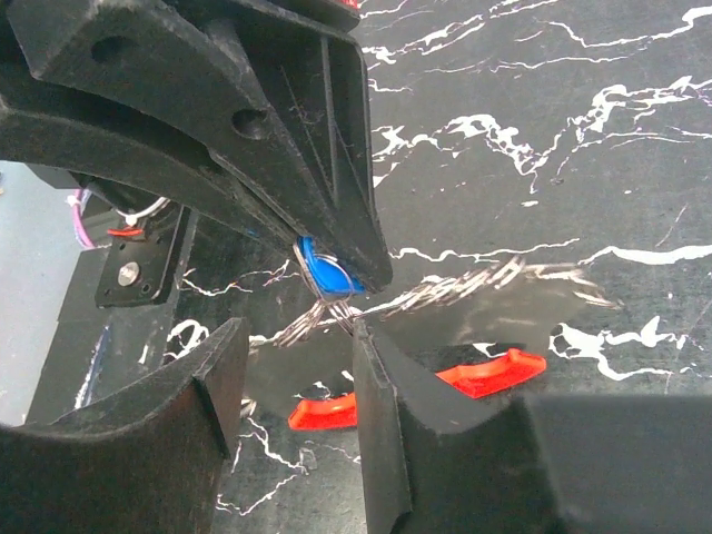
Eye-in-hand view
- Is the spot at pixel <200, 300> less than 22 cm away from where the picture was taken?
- nope
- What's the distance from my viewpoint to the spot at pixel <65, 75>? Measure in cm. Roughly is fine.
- 8 cm
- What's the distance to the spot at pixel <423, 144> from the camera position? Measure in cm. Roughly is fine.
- 31 cm
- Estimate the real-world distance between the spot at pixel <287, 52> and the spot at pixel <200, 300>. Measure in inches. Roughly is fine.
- 9 in
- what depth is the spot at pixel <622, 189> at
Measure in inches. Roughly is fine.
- 10 in
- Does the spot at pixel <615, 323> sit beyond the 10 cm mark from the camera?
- yep
